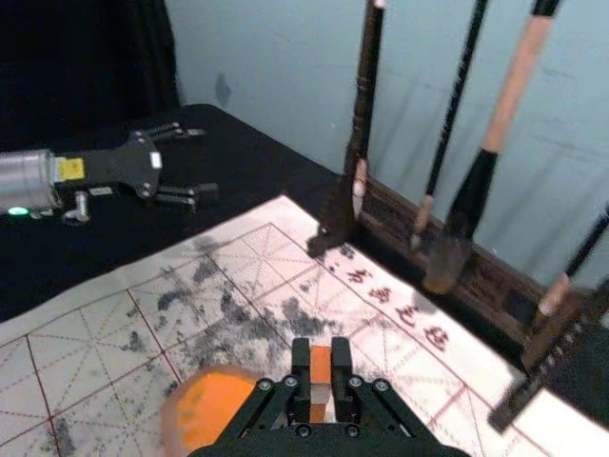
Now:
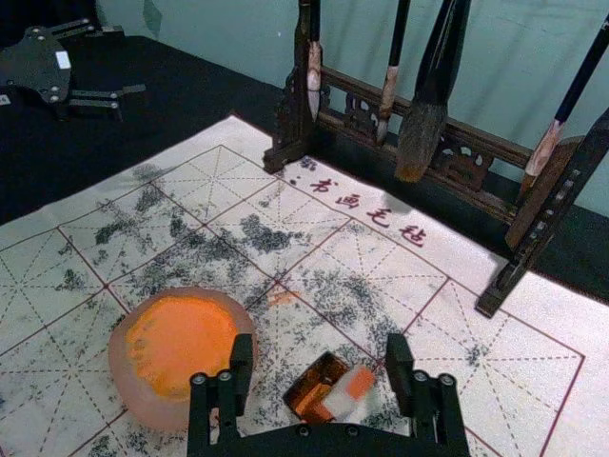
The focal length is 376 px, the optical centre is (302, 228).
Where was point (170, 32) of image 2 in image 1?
[237, 107]
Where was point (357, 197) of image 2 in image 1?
[388, 291]
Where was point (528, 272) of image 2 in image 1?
[544, 391]
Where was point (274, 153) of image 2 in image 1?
[318, 240]
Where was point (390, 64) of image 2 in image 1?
[427, 193]
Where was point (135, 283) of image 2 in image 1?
[187, 352]
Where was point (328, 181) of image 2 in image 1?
[364, 272]
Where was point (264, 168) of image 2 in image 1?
[306, 252]
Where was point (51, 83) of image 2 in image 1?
[145, 180]
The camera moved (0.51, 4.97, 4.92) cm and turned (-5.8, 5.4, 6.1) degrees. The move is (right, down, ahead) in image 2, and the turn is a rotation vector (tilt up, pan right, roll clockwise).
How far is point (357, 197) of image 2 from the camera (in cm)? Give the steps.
In image 1: (388, 291)
Lens distortion: small
Corrected for the turn = (388, 291) rotated by (5.8, -5.4, -6.1) degrees = (355, 244)
Shift in y = 244 - 197 = 47 px
Pixels from centre = 244 - 228 = 16 px
Depth = (focal length * move down - pixels from centre * move ahead) / shift = (376 * 4.97 - 16 * 4.92) / 47 = (1868.72 - 78.72) / 47 = 1790 / 47 = 38.1 cm
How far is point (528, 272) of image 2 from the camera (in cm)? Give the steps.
In image 1: (544, 391)
Lens distortion: small
Corrected for the turn = (544, 391) rotated by (5.8, -5.4, -6.1) degrees = (502, 318)
Shift in y = 318 - 272 = 46 px
Pixels from centre = 318 - 228 = 90 px
Depth = (focal length * move down - pixels from centre * move ahead) / shift = (376 * 4.97 - 90 * 4.92) / 46 = (1868.72 - 442.8) / 46 = 1425.92 / 46 = 31.0 cm
